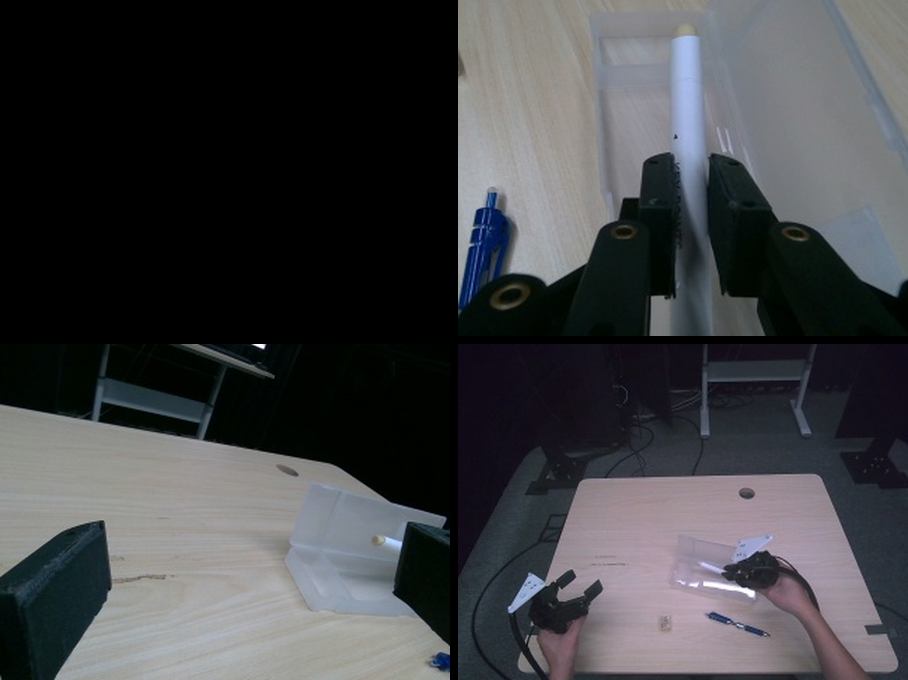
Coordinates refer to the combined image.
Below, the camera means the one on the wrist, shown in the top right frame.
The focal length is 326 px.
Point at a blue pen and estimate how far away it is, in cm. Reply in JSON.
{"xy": [482, 247], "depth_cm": 14.4}
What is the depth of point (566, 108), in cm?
19.0
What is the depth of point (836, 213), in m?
0.12
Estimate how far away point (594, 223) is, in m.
0.16
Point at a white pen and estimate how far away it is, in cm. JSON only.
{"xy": [686, 104], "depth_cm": 9.4}
